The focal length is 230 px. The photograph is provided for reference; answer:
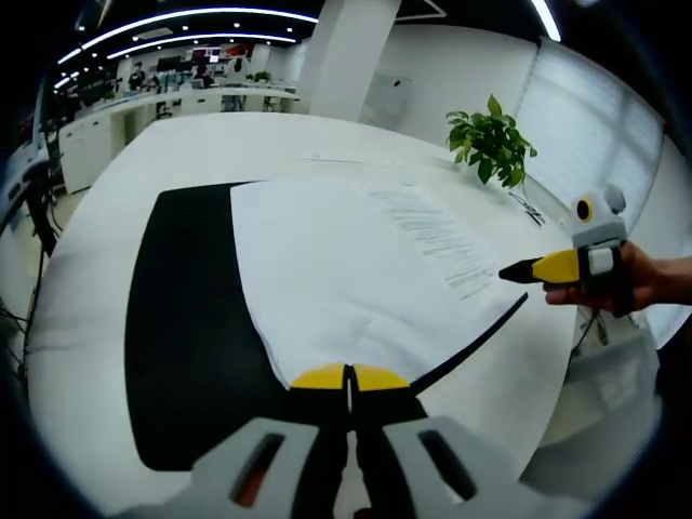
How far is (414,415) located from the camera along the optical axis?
0.063 m

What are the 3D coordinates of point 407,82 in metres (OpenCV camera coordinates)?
(0.808, -2.457, 2.389)

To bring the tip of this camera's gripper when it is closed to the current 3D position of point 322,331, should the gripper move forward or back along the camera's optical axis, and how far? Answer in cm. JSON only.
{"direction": "forward", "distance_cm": 4.5}

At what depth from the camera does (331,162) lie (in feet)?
1.433

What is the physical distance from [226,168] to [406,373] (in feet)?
1.246

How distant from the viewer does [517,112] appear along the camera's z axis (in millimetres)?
1539

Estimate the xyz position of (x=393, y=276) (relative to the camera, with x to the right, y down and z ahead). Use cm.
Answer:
(4.4, 1.7, 22.3)

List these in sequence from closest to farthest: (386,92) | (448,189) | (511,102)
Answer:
(448,189), (511,102), (386,92)

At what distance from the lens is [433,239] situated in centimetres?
29.4

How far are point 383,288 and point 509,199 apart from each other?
3.384 ft

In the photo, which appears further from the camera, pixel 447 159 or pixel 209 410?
pixel 447 159

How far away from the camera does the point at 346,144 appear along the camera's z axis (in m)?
0.592

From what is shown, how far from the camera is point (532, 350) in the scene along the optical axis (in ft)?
0.664

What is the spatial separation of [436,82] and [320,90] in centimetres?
150.8

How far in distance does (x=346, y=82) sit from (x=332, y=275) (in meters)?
2.950

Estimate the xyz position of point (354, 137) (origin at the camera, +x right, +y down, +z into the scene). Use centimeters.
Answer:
(1.7, -40.9, 69.0)

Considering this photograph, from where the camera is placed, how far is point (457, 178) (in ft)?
2.315

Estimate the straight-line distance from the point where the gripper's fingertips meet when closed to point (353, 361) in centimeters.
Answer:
3.6

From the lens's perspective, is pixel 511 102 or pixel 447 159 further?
pixel 511 102

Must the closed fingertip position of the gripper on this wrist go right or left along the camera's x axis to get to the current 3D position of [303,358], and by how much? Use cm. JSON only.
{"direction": "left", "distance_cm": 3.4}

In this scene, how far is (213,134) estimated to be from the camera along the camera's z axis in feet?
1.451

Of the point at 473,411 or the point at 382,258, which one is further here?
the point at 382,258

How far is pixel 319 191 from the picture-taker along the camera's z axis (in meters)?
0.314

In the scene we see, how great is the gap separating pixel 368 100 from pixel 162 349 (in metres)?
3.908

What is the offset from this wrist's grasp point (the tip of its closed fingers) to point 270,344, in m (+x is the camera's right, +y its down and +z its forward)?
(-0.057, 0.000, 0.027)

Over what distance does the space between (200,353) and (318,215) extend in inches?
7.80

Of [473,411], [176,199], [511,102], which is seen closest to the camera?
[473,411]
